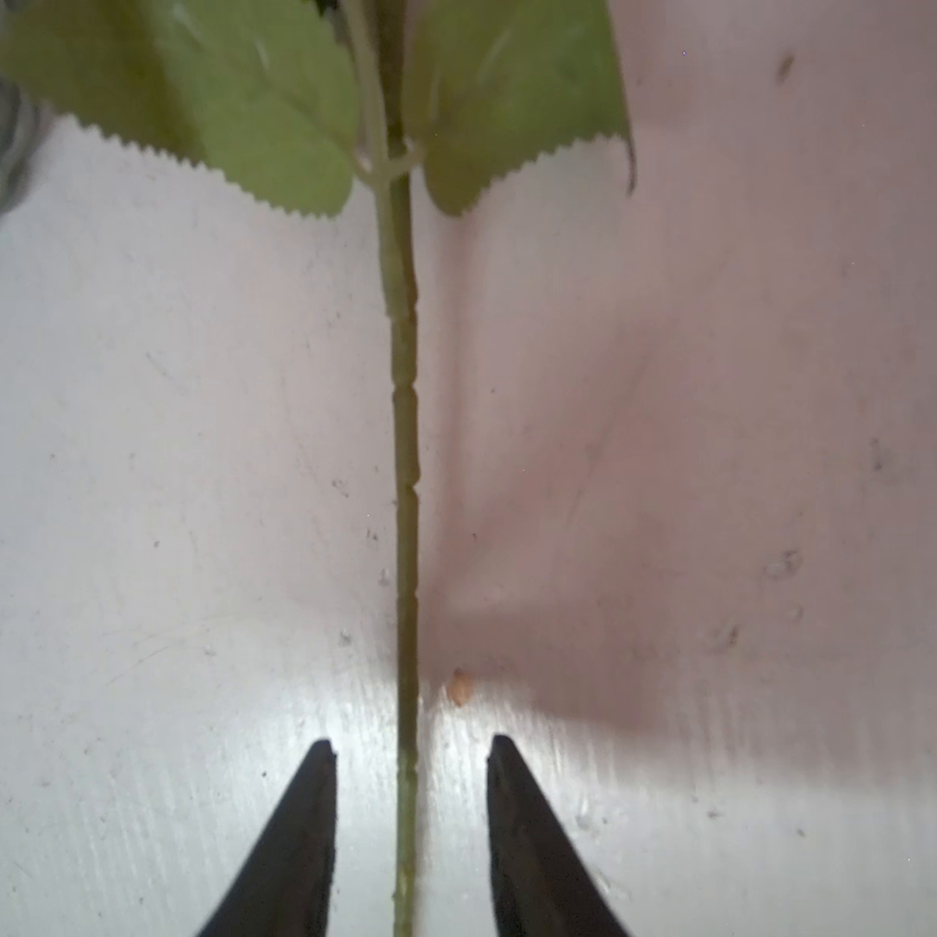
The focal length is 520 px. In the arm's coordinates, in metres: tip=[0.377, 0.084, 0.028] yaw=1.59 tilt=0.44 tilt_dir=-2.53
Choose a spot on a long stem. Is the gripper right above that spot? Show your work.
Long stem: pixel (404, 446)
Where the gripper would land: (441, 708)
Gap right in the image ≈ -0.008 m
Gap up in the image ≈ 0.053 m
Image right, in the arm's axes = (cos(yaw), sin(yaw)) = (cos(1.59), sin(1.59)) = (-0.019, 1.000)
Image up, in the arm's axes = (-sin(yaw), cos(yaw)) = (-1.000, -0.019)
Move = gap right · image right + gap up · image up = -0.008 · (-0.019, 1.000) + 0.053 · (-1.000, -0.019) = (-0.053, -0.009) m
New position = tip + move = (0.377, 0.084) + (-0.053, -0.009) = (0.324, 0.075) m
Distance to move = √((-0.053)² + (-0.009)²) = 0.054 m
Lined up (within 0.02 m)? 0.054 ≥ 0.02, so no
